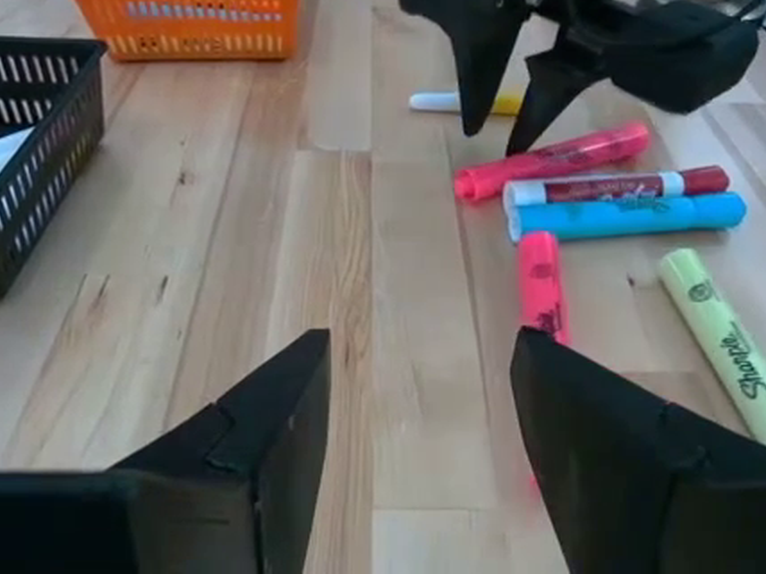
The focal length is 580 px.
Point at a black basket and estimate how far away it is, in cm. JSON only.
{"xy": [8, 83], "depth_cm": 31.6}
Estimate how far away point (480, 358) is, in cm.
23.6
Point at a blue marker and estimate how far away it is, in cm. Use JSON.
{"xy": [593, 219], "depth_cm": 27.7}
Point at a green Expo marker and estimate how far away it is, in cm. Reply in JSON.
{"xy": [740, 365], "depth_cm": 22.0}
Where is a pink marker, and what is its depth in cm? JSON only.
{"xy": [605, 147], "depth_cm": 31.8}
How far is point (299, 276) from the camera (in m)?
0.27
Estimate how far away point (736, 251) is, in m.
0.28
